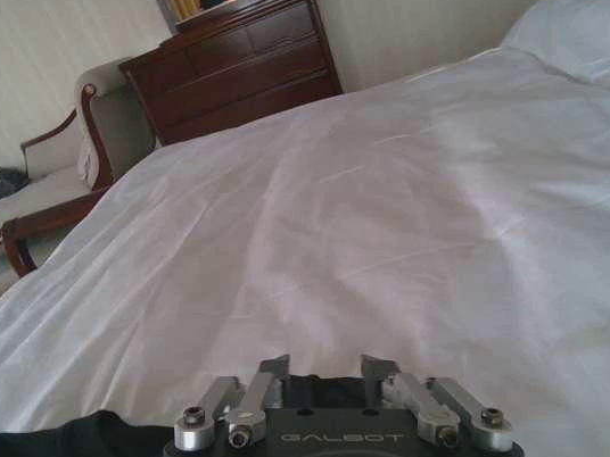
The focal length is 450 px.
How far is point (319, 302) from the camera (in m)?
0.418
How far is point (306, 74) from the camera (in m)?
2.424
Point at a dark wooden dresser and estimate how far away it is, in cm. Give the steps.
Location: (250, 59)
Endpoints: (138, 92), (325, 34)
Span in pixels = √((325 - 138)² + (92 - 34)²) = 196 px
True span ≈ 108.8 cm
Depth = focal length · true span / span in pixels = 450 · 108.8 / 196 = 249.8 cm
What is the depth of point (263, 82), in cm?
245.7
